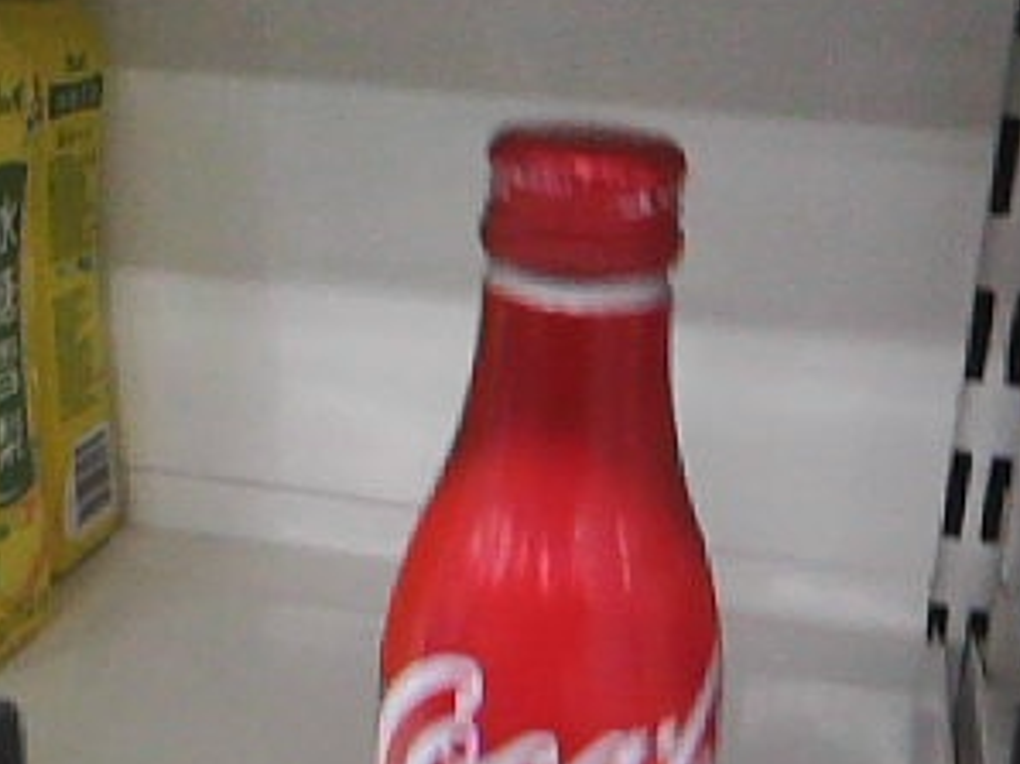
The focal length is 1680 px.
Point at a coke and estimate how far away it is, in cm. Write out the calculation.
Pixel: (545, 724)
Endpoints: (386, 693), (718, 709)
Span in pixels = sqrt((718 - 386)^2 + (709 - 693)^2) = 332 px
True span: about 4.9 cm
Distance from the camera = focal length * true span / span in pixels = 1680 * 4.9 / 332 = 24.8 cm
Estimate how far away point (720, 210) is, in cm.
50.4
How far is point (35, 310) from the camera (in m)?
0.486
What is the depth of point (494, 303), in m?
0.234
